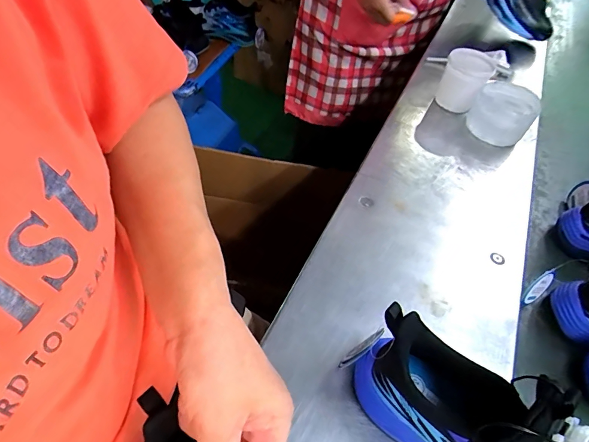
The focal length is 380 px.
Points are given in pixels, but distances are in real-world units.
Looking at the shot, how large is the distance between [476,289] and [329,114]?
0.687m

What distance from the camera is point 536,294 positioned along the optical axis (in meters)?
0.449

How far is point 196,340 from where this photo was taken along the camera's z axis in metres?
0.204

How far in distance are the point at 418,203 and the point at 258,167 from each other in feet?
1.476

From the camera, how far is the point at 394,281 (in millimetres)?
436

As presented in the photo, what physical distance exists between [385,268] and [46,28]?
1.248 feet

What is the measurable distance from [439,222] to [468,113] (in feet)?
0.848

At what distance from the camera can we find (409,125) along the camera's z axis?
2.049 ft

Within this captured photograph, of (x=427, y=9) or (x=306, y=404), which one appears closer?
(x=306, y=404)

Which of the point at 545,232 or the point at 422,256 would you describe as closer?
the point at 422,256

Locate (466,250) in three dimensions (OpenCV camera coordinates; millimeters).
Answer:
(213, 36, 472)

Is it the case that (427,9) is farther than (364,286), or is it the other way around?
(427,9)

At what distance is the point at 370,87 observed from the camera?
3.364ft

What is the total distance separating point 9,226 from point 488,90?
68.5 cm

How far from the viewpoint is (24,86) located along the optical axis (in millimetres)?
147

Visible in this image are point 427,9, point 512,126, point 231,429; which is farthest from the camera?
point 427,9

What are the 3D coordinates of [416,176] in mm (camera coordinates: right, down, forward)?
(178, -65, 556)

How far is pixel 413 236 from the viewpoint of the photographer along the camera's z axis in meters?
0.477

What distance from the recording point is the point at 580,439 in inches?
8.80

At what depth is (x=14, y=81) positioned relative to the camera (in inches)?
5.66

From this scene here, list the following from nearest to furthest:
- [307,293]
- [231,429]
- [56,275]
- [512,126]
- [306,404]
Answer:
[56,275]
[231,429]
[306,404]
[307,293]
[512,126]

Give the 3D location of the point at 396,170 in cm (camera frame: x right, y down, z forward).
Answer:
(14.9, -7.3, 55.4)

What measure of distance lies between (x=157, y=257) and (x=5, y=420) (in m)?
0.109
